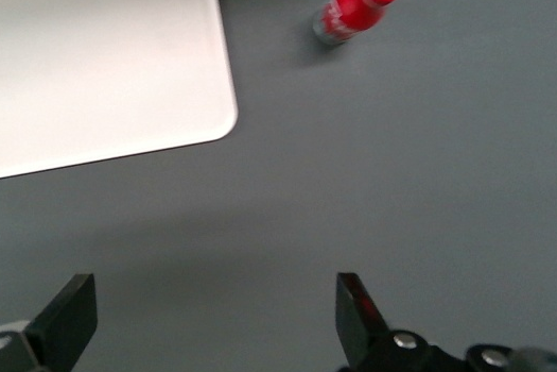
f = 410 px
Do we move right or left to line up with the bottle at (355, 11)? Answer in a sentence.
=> To line up with the bottle at (355, 11), the gripper must shift right.
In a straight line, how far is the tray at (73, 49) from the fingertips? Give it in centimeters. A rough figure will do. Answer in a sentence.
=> The separation between the fingertips and the tray at (73, 49) measures 45 centimeters.
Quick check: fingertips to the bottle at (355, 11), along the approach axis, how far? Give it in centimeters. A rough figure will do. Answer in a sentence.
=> In the gripper's forward direction, the gap from the tips to the bottle at (355, 11) measures 26 centimeters.
